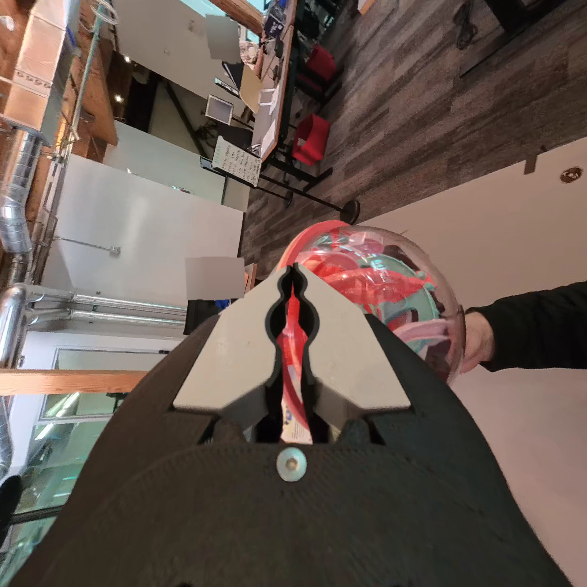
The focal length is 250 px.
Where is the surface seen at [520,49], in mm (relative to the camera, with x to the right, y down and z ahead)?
(1163, -1249, 1263)

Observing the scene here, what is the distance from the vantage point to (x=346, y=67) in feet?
8.970

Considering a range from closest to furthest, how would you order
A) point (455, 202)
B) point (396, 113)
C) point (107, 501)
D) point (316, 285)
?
point (107, 501) → point (316, 285) → point (455, 202) → point (396, 113)

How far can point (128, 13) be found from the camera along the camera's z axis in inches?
196.54

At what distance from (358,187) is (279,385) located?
7.969ft

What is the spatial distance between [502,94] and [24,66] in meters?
4.014

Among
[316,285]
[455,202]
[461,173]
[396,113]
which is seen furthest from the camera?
[396,113]

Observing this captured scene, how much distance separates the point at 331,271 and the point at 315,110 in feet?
12.782

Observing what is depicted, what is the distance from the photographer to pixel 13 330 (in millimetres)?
2292

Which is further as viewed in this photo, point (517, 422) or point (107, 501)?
point (517, 422)

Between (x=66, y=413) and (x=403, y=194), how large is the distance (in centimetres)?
488.6

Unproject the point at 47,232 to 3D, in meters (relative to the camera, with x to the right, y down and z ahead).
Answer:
(-3.548, -0.874, 3.548)

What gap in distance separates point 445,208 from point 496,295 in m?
0.305

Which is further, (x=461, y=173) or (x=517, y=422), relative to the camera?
(x=461, y=173)

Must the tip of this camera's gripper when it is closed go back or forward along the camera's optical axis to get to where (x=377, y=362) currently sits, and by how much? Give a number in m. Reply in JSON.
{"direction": "back", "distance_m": 0.076}

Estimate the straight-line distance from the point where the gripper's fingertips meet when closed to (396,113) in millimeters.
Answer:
2441

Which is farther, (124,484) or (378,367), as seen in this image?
(378,367)

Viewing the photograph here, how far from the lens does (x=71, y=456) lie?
12.771 feet

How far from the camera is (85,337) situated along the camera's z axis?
335.1 centimetres

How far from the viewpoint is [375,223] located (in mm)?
1003

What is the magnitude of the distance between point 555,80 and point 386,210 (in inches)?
37.77

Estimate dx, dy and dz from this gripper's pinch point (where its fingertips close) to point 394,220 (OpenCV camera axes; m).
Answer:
(0.379, -0.258, 0.772)

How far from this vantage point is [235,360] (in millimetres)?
76

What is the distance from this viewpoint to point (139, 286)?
13.823 ft

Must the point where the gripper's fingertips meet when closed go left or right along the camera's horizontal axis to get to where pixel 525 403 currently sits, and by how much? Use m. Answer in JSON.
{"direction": "right", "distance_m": 0.499}

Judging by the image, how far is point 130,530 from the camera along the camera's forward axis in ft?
0.135

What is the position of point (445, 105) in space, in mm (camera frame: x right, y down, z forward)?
(980, -1206, 1583)
